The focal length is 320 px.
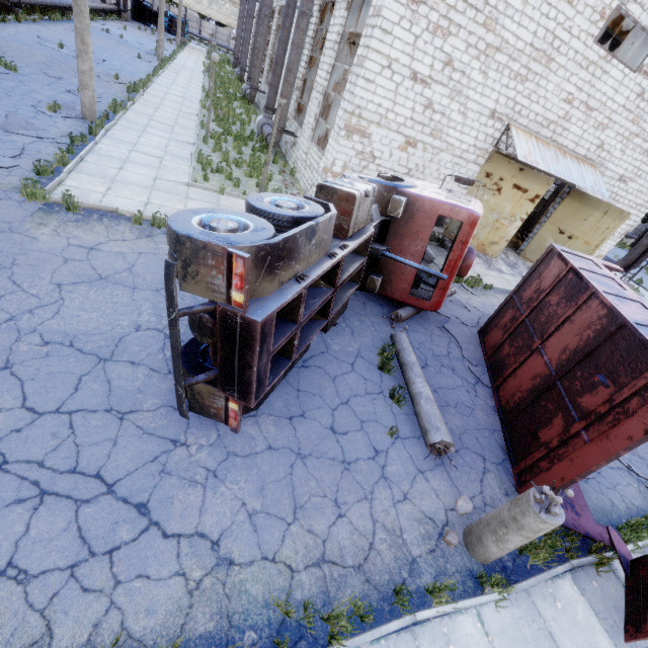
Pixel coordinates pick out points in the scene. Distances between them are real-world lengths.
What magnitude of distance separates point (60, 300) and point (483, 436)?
8380mm

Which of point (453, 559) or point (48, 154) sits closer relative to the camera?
point (453, 559)

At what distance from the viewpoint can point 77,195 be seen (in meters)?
8.30

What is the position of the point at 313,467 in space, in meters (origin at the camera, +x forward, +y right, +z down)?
(4.89, -0.16, 2.16)

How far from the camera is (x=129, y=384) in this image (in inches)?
193

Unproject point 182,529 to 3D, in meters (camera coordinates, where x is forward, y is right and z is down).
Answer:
(3.77, -1.64, 2.38)

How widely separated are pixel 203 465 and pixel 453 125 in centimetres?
1403

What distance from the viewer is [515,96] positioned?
12.2m

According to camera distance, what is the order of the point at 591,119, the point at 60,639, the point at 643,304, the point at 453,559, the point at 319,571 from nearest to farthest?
1. the point at 60,639
2. the point at 319,571
3. the point at 453,559
4. the point at 643,304
5. the point at 591,119

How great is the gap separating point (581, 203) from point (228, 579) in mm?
20170

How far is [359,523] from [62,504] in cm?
359

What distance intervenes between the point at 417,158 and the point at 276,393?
1155cm

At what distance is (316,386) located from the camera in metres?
6.14

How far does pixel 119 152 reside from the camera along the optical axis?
11.3 metres

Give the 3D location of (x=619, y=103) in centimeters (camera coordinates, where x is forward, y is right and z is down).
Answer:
(1343, 1223, -913)

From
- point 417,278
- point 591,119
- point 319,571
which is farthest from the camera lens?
point 591,119

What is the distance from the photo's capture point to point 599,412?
492 centimetres

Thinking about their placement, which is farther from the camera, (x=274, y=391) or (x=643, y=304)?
(x=643, y=304)

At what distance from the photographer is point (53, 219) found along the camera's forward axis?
7258 millimetres

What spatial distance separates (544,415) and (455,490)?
7.40 feet

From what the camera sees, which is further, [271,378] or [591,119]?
[591,119]

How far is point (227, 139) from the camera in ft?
53.9

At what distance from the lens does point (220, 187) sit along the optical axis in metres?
11.3
